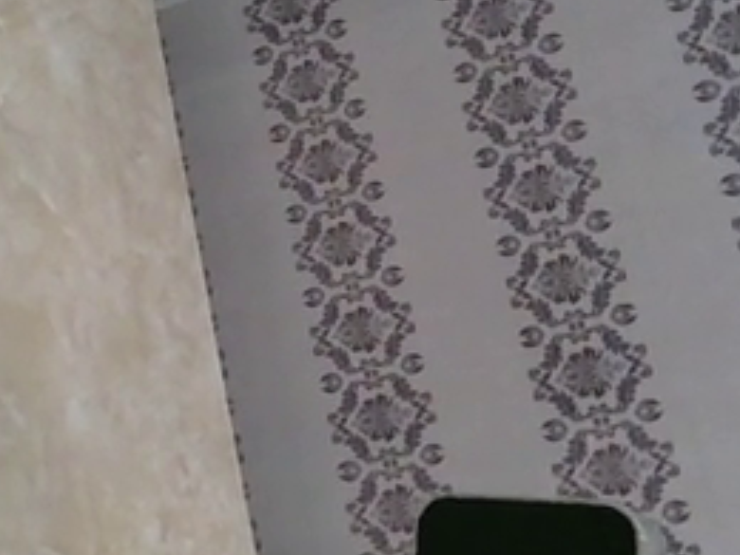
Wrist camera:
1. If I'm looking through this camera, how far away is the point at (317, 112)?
About 78.5 cm.
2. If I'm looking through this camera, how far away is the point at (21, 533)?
About 44.0 cm.
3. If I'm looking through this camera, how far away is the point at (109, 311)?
About 56.6 cm.
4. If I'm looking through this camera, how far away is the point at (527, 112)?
About 74.6 cm.
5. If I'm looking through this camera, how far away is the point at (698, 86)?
About 72.0 cm.
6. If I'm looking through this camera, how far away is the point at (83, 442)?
About 50.6 cm.
